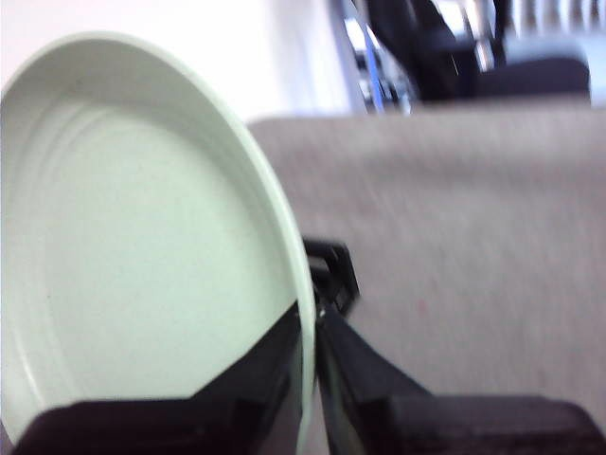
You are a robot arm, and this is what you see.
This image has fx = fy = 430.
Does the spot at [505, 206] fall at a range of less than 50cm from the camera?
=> Nope
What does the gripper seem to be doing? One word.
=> Holding
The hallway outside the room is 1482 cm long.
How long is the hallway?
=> 1482 cm
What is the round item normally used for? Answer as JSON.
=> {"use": "serving food"}
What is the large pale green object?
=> A plate
